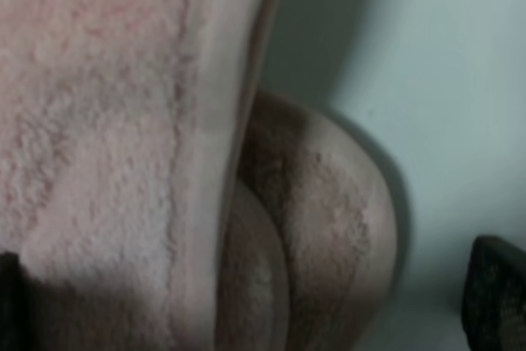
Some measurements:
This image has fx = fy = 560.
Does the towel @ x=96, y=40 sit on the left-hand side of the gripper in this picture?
yep

